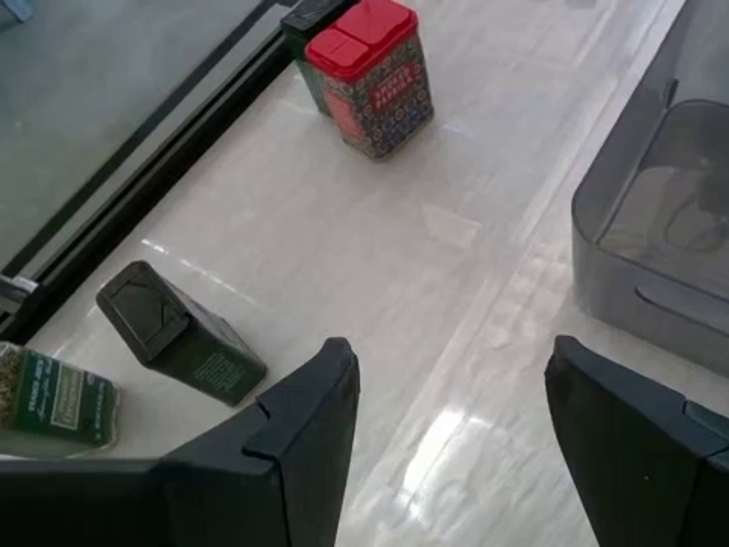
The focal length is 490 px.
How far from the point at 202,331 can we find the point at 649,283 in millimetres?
203

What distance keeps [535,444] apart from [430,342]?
7.9cm

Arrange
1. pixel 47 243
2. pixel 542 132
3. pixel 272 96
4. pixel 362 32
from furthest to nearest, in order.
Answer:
pixel 47 243 > pixel 272 96 > pixel 542 132 > pixel 362 32

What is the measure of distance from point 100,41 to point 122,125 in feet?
2.114

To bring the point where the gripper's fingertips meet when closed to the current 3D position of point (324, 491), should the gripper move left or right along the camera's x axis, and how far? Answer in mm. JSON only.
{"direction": "left", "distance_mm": 25}

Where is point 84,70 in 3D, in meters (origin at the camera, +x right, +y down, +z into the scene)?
(-1.226, -0.891, 2.261)

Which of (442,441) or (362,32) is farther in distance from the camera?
(362,32)

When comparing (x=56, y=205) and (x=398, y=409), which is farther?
(x=56, y=205)

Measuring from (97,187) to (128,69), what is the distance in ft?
2.123

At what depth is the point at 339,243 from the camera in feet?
1.099

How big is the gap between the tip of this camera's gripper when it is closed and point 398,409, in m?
0.172

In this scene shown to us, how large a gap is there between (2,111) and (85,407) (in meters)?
2.539

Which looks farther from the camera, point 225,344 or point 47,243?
point 47,243

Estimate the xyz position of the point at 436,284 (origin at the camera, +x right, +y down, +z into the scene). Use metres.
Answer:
(0.045, 0.007, 0.301)

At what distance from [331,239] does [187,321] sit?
0.422 ft

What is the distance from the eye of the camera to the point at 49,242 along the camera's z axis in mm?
1777

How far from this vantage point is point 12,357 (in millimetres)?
257

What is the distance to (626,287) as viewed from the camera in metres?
0.211

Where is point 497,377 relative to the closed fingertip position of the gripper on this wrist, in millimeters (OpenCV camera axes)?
(54, 37, 156)

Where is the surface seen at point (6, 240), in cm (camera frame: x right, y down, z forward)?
(-126.8, -11.5, 184.7)

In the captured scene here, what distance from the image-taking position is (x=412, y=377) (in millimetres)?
278

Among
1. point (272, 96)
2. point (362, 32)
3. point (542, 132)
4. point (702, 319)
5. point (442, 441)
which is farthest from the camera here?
point (272, 96)

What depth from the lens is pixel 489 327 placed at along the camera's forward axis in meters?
0.279

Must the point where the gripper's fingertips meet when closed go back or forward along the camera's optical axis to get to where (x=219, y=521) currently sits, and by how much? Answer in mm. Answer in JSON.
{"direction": "back", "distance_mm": 63}

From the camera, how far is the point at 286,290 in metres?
0.328

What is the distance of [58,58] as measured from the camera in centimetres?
236.1

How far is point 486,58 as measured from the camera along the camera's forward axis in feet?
1.255
